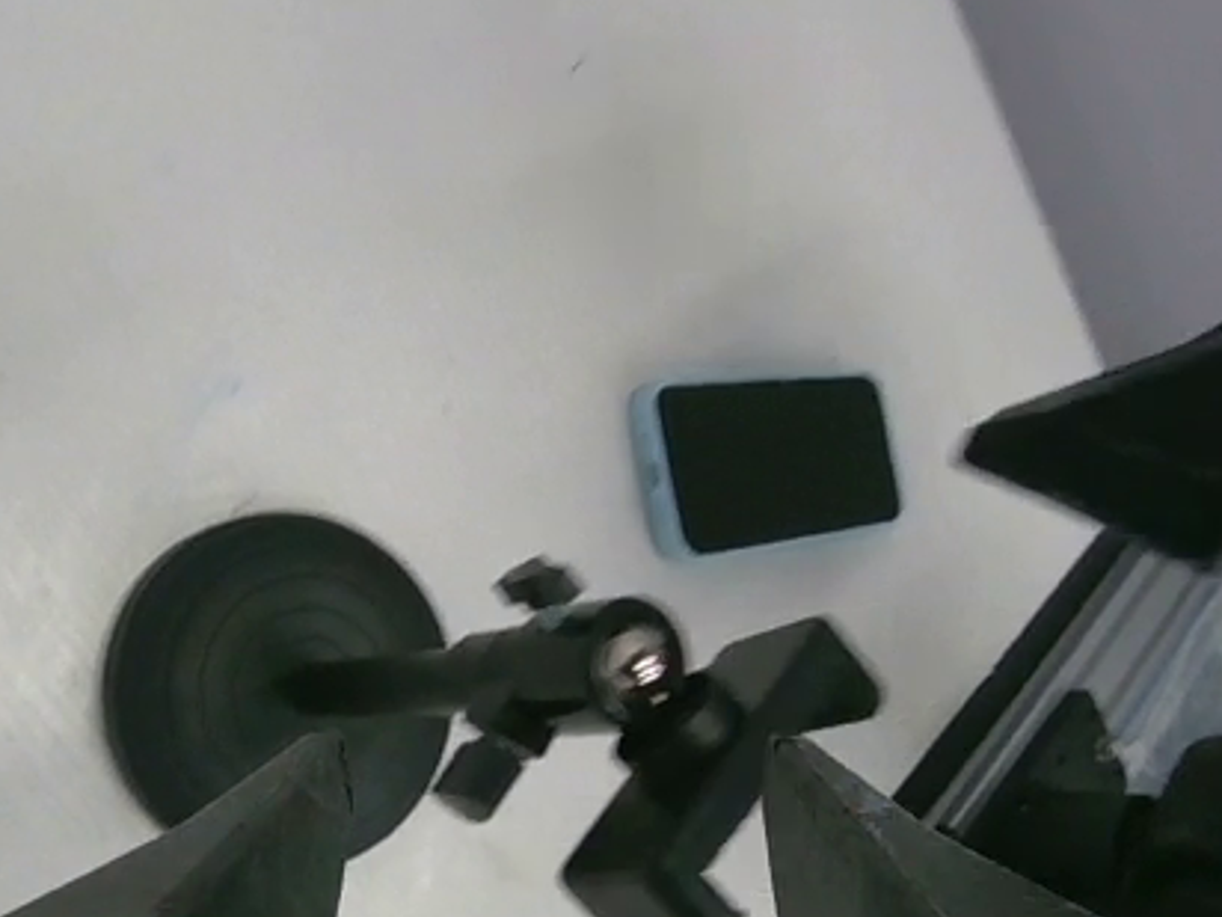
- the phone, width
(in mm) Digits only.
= 68
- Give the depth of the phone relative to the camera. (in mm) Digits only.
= 495
